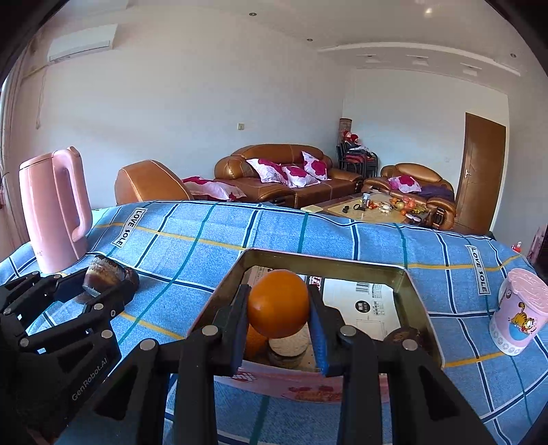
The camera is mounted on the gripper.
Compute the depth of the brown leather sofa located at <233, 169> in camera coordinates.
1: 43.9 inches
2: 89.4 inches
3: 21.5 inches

2

